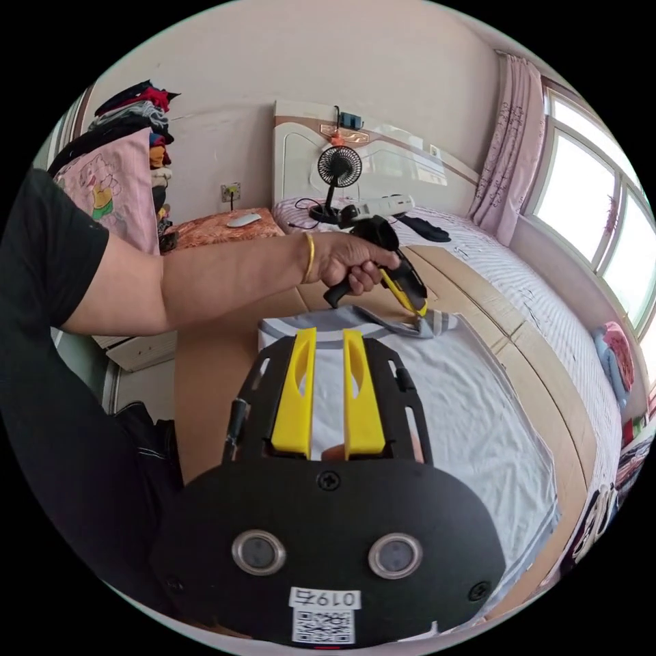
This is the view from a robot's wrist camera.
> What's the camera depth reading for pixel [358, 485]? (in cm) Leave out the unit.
4.3
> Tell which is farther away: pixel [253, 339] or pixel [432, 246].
pixel [432, 246]
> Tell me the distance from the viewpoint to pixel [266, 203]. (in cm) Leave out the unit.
117.7
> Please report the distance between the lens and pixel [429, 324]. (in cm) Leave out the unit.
42.9
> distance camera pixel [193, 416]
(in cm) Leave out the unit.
25.5
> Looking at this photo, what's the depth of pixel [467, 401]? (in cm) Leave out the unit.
31.6
